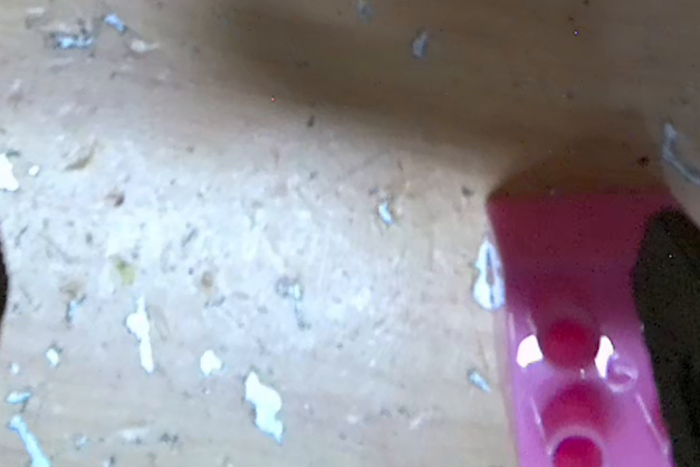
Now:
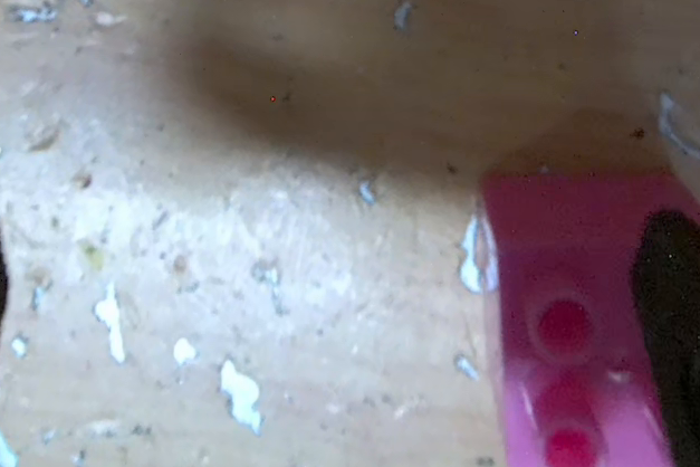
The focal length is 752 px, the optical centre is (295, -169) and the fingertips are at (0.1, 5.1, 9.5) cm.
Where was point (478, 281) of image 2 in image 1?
[490, 298]
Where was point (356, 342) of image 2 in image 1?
[374, 355]
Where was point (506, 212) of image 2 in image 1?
[516, 231]
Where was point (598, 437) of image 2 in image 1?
[603, 444]
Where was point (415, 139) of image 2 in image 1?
[432, 162]
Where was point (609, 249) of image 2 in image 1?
[612, 266]
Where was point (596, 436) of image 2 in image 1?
[601, 442]
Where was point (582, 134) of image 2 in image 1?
[589, 159]
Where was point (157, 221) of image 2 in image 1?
[186, 238]
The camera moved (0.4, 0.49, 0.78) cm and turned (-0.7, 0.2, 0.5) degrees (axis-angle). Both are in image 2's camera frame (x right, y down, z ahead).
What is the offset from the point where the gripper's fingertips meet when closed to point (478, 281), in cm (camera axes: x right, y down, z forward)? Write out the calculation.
Same point in image 1: (490, 298)
Lens distortion: small
With the camera's turn undone = (490, 298) rotated by (0.7, -0.2, -0.5) degrees = (490, 283)
Shift in x = 490 - 478 = 12 px
Pixels from centre = 490 - 295 = 195 px
Depth = (focal length · move right - pixels from centre · move ahead) / shift = (752 · 0.4 - 195 · 0.78) / 12 = (300.8 - 152.1) / 12 = 148.7 / 12 = 12.4 cm
Right of the camera ≈ 3.0 cm
Down from the camera ≈ 6.9 cm
Offset = (right, down, depth) - fingertips = (3.0, 6.9, 12.4) - (0.1, 5.1, 9.5) = (2.9, 1.8, 2.9) cm
Is that point where the fingertips would close? no
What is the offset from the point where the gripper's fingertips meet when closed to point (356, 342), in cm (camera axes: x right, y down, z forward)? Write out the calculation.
Same point in image 1: (374, 355)
Lens distortion: small
With the camera's turn undone = (374, 355) rotated by (0.7, -0.2, -0.5) degrees = (375, 341)
Shift in x = 375 - 356 = 19 px
Pixels from centre = 375 - 295 = 80 px
Depth = (focal length · move right - pixels from centre · move ahead) / shift = (752 · 0.4 - 80 · 0.78) / 19 = (300.8 - 62.4) / 19 = 238.4 / 19 = 12.5 cm
Right of the camera ≈ 1.0 cm
Down from the camera ≈ 7.9 cm
Offset = (right, down, depth) - fingertips = (1.0, 7.9, 12.5) - (0.1, 5.1, 9.5) = (0.9, 2.8, 3.0) cm
Is that point where the fingertips would close? no
